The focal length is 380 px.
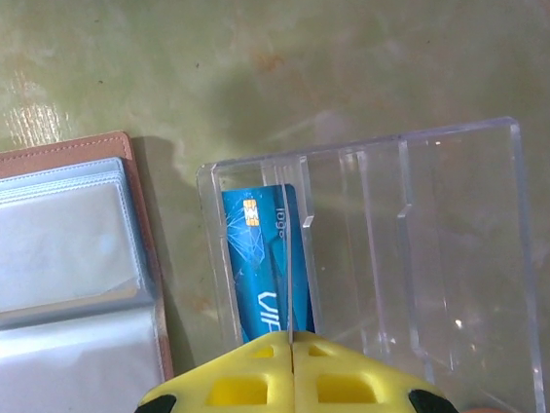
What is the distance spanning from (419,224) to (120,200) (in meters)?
0.14

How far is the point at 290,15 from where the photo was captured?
175 millimetres

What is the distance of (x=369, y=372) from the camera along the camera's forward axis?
0.228 ft

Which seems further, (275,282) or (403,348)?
(403,348)

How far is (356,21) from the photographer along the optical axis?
173 mm

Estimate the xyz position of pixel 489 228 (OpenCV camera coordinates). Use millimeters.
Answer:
(103, 10, 178)

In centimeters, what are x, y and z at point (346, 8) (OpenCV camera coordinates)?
(3.3, -9.2, 17.3)

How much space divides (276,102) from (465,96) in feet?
0.29

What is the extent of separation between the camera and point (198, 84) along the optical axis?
18.0cm

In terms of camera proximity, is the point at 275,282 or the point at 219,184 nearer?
the point at 275,282

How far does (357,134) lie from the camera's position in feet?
0.58

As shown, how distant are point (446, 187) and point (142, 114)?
150 mm

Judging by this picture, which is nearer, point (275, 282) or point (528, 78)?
point (275, 282)

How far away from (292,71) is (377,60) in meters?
0.04

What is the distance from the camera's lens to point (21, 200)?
18.0cm

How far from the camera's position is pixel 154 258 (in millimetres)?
189

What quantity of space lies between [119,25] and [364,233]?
154 millimetres

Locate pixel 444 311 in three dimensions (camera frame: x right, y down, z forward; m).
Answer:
(0.083, 0.051, 0.183)

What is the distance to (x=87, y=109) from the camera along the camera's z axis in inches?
7.28

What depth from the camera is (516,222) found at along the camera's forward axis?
177 millimetres

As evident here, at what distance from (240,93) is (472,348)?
0.17 meters
